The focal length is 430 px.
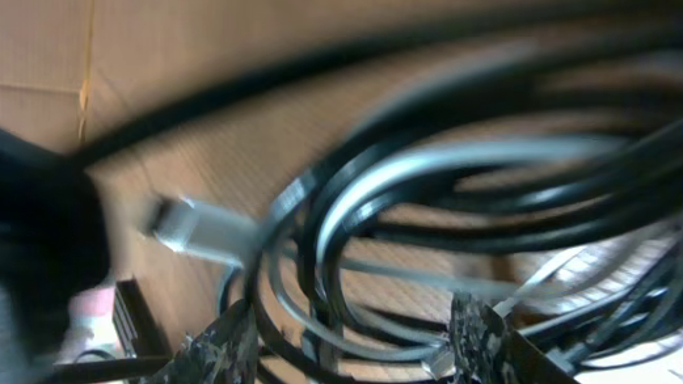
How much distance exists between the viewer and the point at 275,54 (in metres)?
0.263

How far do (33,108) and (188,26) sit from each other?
0.504 m

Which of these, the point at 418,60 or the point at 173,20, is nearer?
the point at 418,60

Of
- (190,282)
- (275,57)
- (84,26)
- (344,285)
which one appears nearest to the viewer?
(344,285)

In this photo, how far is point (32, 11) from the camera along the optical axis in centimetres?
63.7

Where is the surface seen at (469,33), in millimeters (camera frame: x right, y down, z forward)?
(48, -60, 159)

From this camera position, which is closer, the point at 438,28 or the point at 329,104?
the point at 438,28

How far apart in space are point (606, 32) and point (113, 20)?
62.6 centimetres

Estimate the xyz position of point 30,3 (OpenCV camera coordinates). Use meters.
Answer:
(-0.468, -0.284, 0.632)

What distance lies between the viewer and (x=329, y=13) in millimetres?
222

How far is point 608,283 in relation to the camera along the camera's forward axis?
12.6 cm

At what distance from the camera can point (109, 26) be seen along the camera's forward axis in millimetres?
597

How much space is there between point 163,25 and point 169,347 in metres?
0.326

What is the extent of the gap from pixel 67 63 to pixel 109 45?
15.7 centimetres

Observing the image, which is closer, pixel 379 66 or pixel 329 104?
pixel 379 66

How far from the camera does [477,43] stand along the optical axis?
0.514 ft

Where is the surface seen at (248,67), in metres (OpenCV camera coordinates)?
(-0.063, -0.085, 0.288)

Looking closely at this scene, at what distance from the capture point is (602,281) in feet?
0.417

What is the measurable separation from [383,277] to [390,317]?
1.9 centimetres

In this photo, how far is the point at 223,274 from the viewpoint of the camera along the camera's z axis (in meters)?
0.332

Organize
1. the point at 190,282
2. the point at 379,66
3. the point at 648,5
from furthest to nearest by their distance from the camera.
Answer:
1. the point at 190,282
2. the point at 379,66
3. the point at 648,5

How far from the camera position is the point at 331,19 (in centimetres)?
22.1

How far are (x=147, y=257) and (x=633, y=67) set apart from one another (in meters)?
0.488
